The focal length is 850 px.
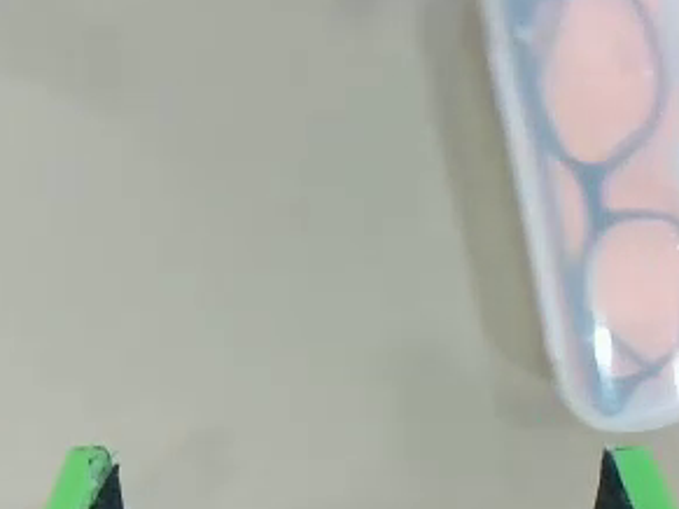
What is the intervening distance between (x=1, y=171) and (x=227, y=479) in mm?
133

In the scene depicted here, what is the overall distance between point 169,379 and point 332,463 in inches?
2.53

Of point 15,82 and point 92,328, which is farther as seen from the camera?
point 92,328

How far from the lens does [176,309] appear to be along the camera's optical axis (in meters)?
0.278

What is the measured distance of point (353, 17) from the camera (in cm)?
25.5

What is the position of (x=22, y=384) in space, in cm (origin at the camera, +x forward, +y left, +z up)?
(28.5, 11.4, -4.6)

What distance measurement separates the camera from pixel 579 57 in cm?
25.0

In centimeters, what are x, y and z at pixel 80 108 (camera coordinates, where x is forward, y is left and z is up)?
(26.1, 8.4, 4.6)

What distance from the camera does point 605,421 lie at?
28.8 centimetres

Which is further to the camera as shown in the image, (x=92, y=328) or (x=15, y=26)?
(x=92, y=328)

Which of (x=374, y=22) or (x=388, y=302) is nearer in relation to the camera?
(x=374, y=22)

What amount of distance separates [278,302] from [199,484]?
76mm

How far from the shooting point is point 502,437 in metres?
0.292

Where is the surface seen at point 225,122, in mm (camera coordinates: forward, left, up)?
(263, 36, 41)

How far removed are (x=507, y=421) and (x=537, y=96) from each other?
0.374 feet

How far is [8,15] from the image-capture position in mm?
253

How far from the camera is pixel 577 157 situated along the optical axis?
0.851 ft

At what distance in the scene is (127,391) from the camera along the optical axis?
11.25 inches

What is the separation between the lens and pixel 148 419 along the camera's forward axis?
0.289m

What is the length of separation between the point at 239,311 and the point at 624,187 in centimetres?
13.3
